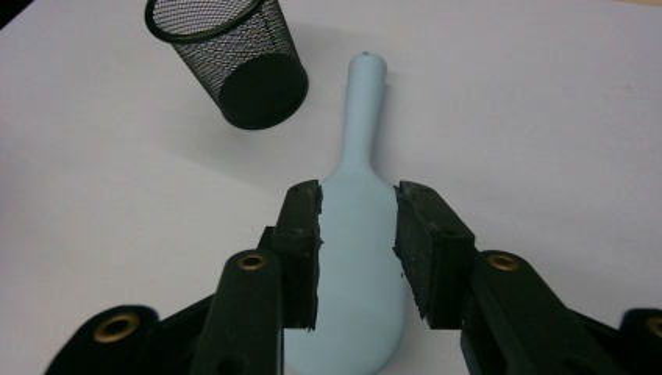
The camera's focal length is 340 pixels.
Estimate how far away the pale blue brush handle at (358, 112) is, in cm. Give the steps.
Real size ≈ 2.4 cm
Edges: (346, 111), (380, 114)
Size in the image = √((380 - 346)² + (114 - 111)²) = 34 px
Distance from the camera = focal length · real size / size in the image = 340 · 2.4 / 34 = 24.0 cm
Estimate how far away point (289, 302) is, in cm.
7.3
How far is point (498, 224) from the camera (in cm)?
21.1
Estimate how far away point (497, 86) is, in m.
0.26
